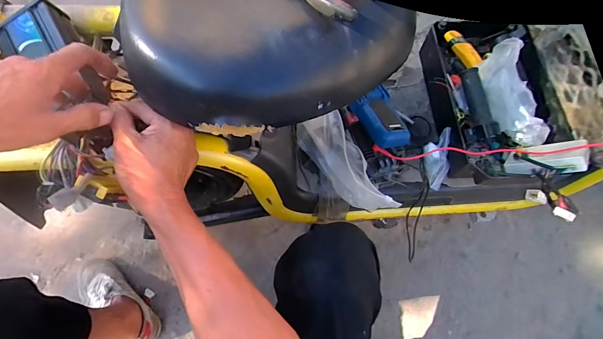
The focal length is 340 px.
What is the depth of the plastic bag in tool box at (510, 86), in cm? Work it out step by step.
Edge pixels: (499, 42), (530, 146)
Physical span: about 19.6 cm
Span in the image = sqrt((530 - 499)^2 + (146 - 42)^2) = 109 px
Depth = focal length * physical span / span in the image = 340 * 19.6 / 109 = 61.1 cm
